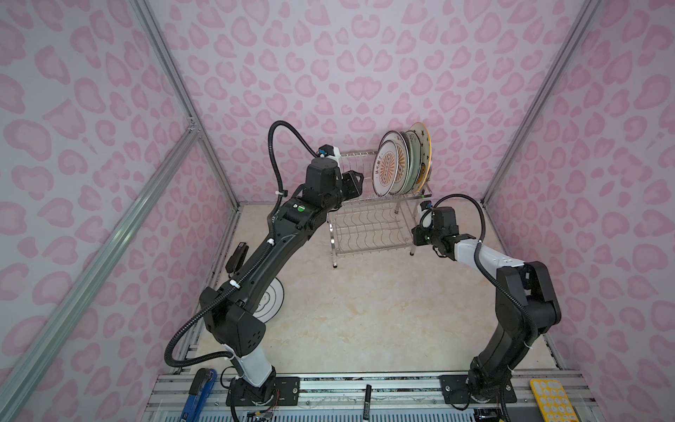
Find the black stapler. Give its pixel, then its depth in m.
(232, 266), 0.954 m
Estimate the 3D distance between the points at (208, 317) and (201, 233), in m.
0.655
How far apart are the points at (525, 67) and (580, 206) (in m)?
0.464
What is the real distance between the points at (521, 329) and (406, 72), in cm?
79.0
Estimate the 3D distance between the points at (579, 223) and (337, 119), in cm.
84.8
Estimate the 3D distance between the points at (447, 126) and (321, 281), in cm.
74.9
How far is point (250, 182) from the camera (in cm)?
117.8
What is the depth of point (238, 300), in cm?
44.1
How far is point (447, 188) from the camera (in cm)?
121.5
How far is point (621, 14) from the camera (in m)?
0.652
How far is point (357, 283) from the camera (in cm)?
97.0
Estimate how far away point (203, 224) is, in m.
1.035
